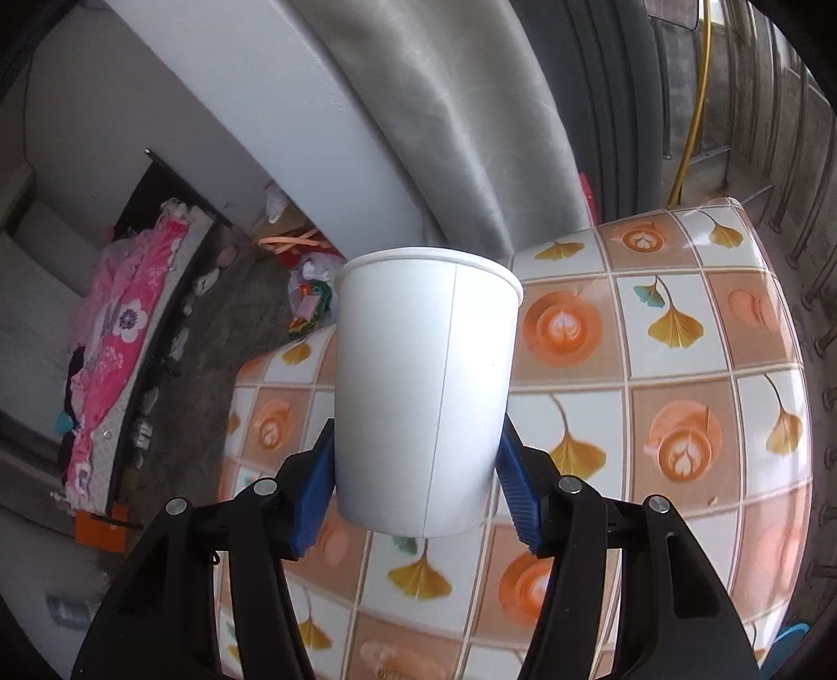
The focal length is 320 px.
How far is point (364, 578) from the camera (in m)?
0.206
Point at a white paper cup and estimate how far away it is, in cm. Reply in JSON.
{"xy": [423, 387], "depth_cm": 8.7}
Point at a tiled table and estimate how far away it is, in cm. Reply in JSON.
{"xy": [679, 398], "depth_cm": 17.0}
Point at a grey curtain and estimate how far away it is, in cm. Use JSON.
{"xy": [470, 131], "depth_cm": 43.0}
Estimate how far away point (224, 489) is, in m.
0.307
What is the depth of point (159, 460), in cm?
130.0
